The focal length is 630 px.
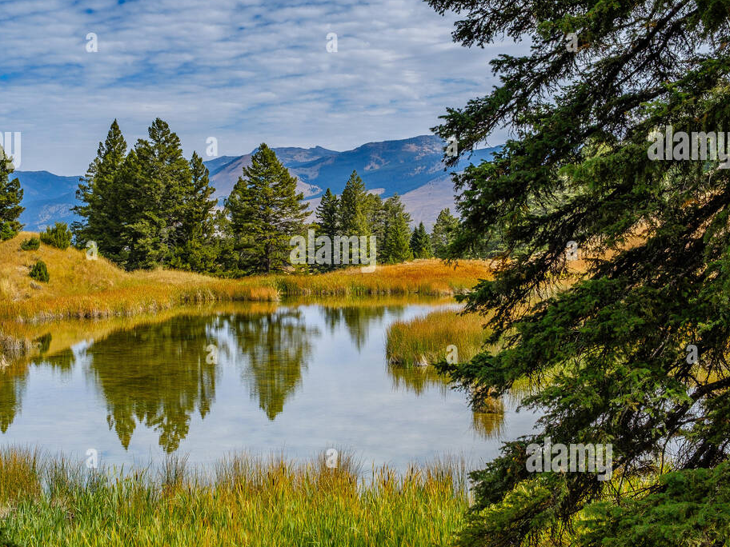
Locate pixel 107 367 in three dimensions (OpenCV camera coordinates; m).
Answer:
(-7.66, 2.80, 18.46)

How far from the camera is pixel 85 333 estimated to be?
1006 inches

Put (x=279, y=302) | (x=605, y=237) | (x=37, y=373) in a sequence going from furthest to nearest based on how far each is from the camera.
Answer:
(x=279, y=302)
(x=37, y=373)
(x=605, y=237)

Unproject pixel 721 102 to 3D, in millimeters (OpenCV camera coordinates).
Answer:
(1648, -790, 3052)

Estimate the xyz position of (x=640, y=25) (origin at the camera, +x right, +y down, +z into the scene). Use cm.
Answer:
(174, -156, 415)

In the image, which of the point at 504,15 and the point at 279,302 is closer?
the point at 504,15

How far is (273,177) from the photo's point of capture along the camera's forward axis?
54258mm

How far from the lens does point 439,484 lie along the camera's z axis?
7.66 m

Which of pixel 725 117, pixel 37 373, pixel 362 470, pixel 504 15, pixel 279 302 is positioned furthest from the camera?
pixel 279 302

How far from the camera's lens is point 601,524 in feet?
9.20

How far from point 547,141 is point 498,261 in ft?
4.73

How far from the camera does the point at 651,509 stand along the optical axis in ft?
8.38

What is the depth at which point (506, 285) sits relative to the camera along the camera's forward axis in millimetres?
4485

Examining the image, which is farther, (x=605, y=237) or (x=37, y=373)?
(x=37, y=373)

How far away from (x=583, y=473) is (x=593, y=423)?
476 millimetres

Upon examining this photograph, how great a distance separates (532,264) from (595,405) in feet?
5.28

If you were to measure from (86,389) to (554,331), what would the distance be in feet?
49.1

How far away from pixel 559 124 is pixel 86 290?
36.8 meters

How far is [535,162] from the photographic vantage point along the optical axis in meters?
4.06

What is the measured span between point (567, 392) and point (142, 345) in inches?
835

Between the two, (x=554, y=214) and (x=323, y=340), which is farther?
(x=323, y=340)

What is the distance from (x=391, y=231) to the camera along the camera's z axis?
233 ft

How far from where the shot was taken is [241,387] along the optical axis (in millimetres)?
16443
